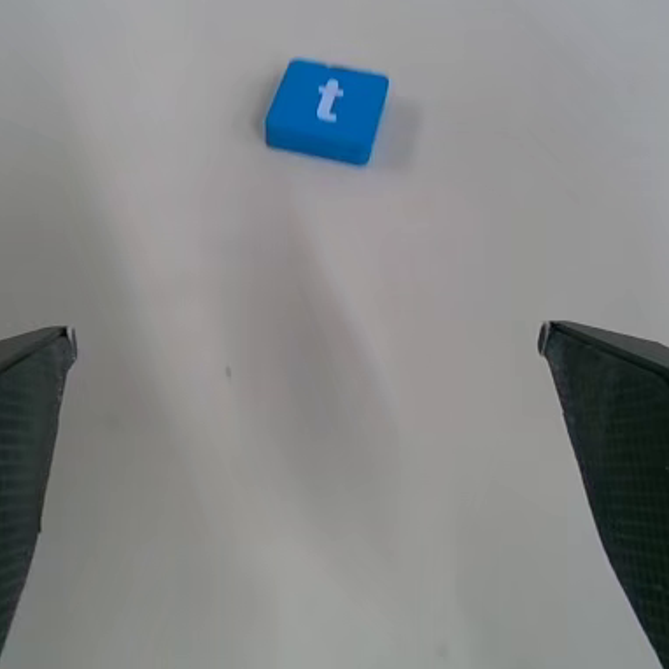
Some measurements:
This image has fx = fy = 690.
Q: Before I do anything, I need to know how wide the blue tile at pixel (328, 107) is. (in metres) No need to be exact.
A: 0.03
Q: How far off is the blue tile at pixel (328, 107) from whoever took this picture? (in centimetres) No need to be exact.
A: 20
